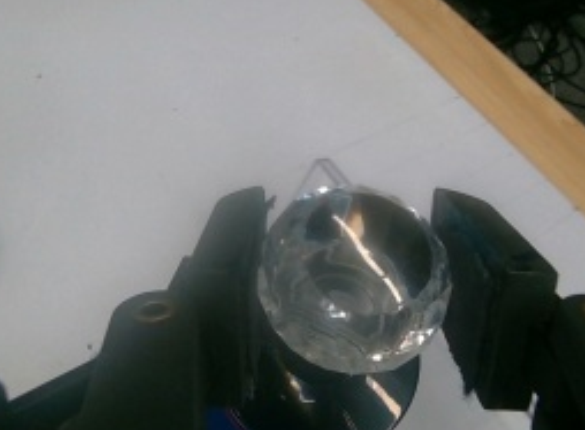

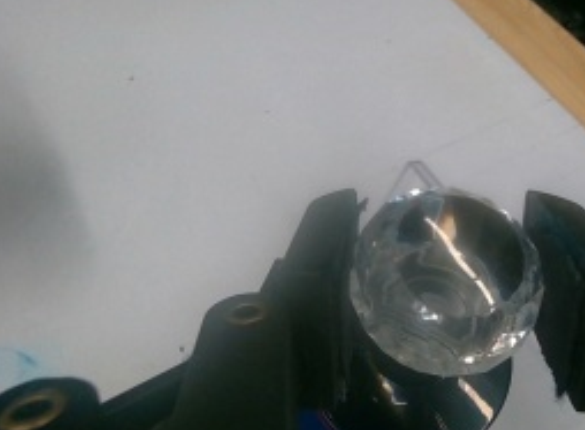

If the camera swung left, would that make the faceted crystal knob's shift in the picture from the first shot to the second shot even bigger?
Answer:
Yes.
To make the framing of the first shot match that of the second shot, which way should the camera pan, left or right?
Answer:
Left.
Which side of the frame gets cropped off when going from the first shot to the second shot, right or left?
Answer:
Right.
